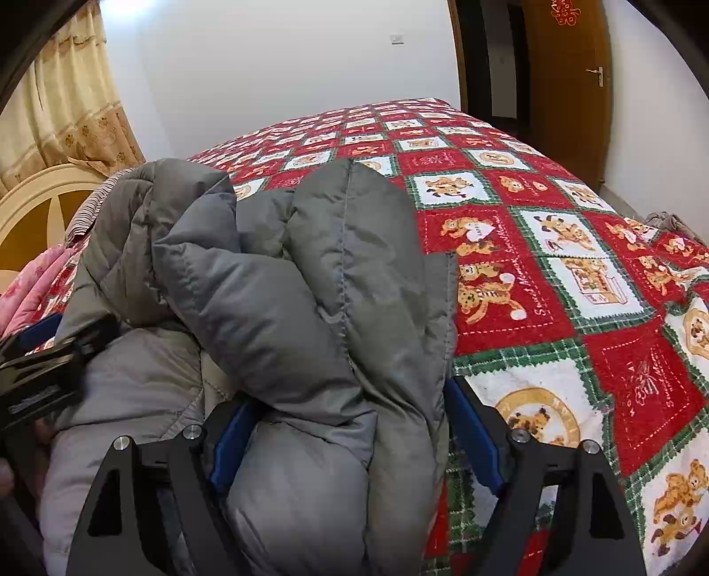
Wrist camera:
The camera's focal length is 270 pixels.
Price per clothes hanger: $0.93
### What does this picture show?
Black grippers with blue pads are at a puffy grey garment on a bed with a patterned cover.

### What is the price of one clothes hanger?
One clothes hanger costs $0.93.

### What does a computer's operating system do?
It manages the computer's hardware and lets other programs run.

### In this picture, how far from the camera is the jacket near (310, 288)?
Approximately 0.10 meters.

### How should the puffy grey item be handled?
Grip a fold of it gently and lift slowly so the fabric doesn't snag or tear.

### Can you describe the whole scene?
This is a bedroom with pale walls, a curtain on the left and an open wooden door at the back right. A large bed has a red, white and green cover printed with teddy bears. In front, a puffy grey garment is bunched up near black grippers with blue pads.

